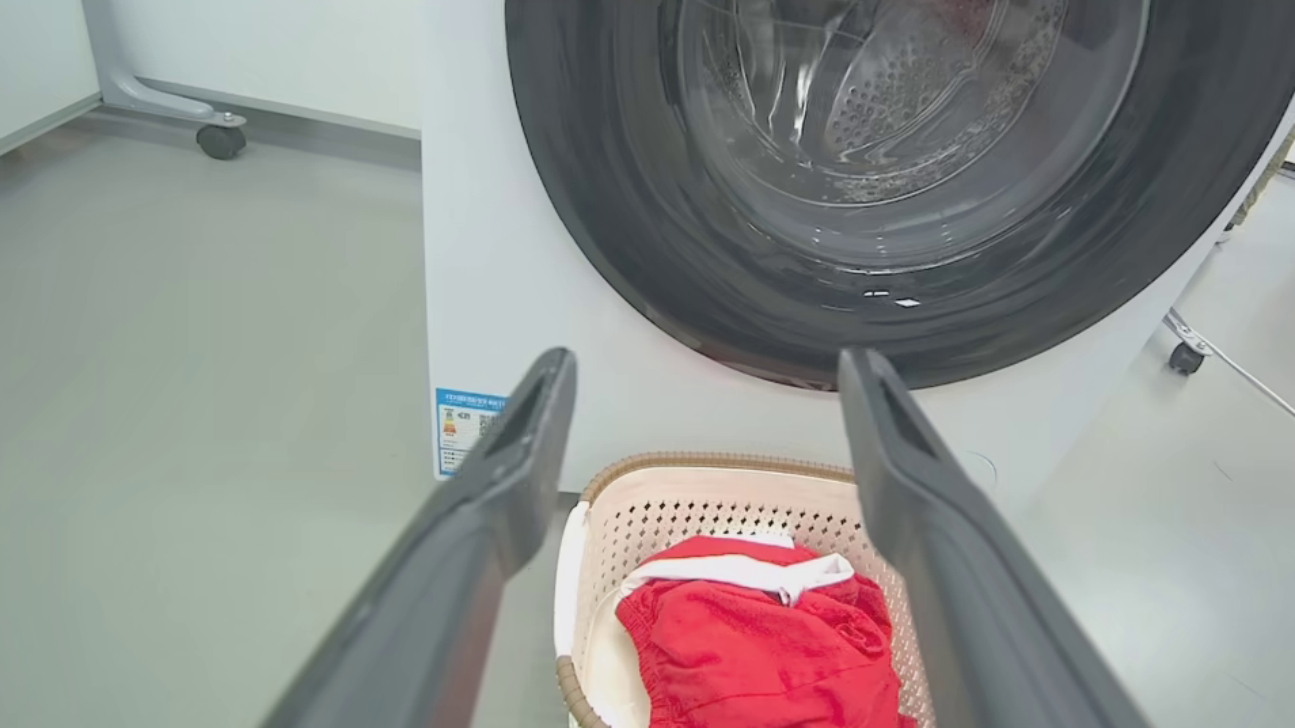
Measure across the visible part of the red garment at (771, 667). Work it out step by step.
Real size ≈ 19.4 cm
Edges: (641, 671), (891, 664)
Size in the image = √((891 − 641)² + (671 − 664)²) = 250 px
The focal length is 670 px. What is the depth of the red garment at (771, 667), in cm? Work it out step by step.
Distance from the camera = focal length × real size ÷ size in the image = 670 × 19.4 ÷ 250 = 52.0 cm
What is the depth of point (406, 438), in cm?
74.0
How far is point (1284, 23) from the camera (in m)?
0.39
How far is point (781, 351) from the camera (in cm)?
52.0
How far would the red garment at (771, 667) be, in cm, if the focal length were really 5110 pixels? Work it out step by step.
Distance from the camera = focal length × real size ÷ size in the image = 5110 × 19.4 ÷ 250 = 396.5 cm
